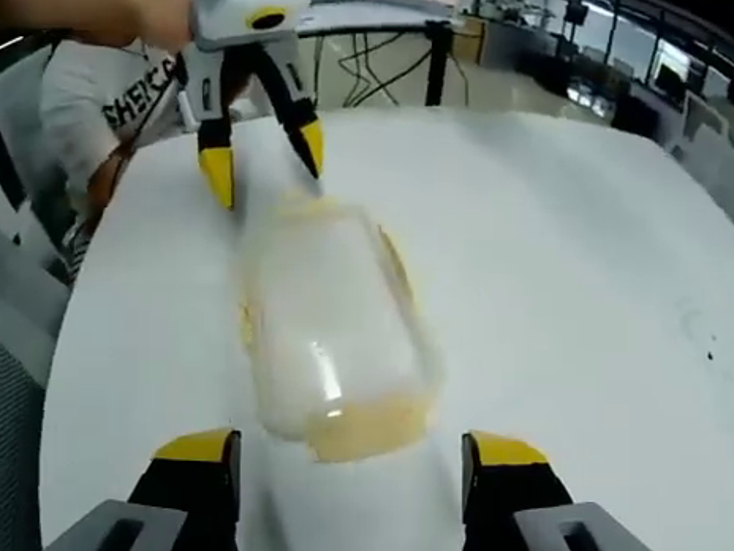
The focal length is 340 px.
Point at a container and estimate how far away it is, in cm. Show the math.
Pixel: (331, 323)
Edge pixels: (243, 344), (417, 308)
Apparent size = sqrt((417 - 243)**2 + (344 - 308)**2) = 178 px
Physical size ~ 11.8 cm
Distance = focal length * physical size / apparent size = 340 * 11.8 / 178 = 22.5 cm
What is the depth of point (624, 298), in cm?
22.9
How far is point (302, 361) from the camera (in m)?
0.199
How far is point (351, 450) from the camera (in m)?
0.166
